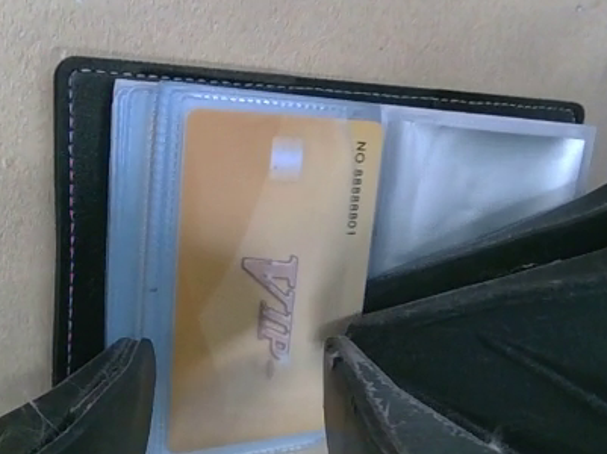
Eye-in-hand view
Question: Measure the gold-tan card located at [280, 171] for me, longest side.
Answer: 3.4 inches

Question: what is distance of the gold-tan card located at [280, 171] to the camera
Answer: 6.2 inches

